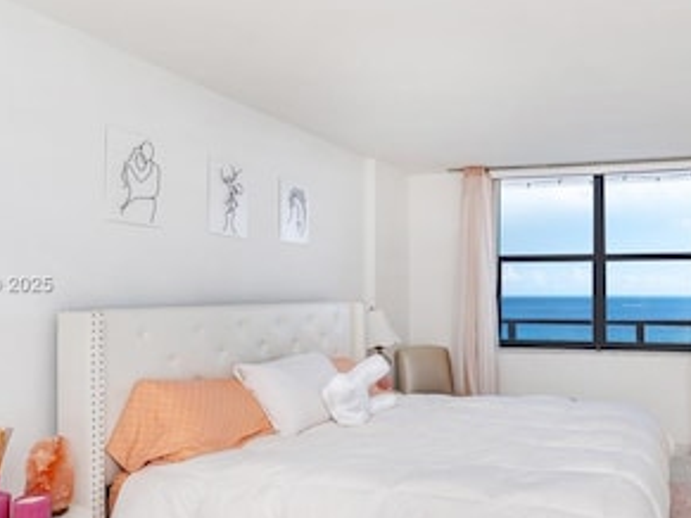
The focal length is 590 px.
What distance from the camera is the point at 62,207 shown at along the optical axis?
271cm

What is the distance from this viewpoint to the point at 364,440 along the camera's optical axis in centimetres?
266

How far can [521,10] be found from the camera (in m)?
2.12

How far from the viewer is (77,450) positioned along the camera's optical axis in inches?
97.6

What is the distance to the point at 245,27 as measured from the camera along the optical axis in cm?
255

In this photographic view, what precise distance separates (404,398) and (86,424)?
5.59 feet

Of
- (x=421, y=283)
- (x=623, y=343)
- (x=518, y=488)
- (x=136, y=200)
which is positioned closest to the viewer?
(x=518, y=488)

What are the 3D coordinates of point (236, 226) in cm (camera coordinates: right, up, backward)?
(-53, 17, -352)

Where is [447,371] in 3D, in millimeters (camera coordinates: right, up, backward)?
(856, -917, -4724)

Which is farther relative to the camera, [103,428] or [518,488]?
[103,428]

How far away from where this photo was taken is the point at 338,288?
436 cm

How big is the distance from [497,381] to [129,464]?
298cm

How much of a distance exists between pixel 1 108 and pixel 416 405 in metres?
2.24

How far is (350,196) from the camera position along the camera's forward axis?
179 inches

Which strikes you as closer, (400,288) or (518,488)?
(518,488)

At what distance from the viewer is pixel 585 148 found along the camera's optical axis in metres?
3.98

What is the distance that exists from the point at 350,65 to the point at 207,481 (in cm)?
184

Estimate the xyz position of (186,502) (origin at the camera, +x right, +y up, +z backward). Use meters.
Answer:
(-0.52, -0.86, -2.28)

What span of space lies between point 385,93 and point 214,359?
158 centimetres

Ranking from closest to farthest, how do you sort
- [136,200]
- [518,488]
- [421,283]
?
[518,488], [136,200], [421,283]

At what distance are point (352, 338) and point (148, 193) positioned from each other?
5.52 ft

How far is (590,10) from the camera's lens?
2047 millimetres

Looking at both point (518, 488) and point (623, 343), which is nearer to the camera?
point (518, 488)
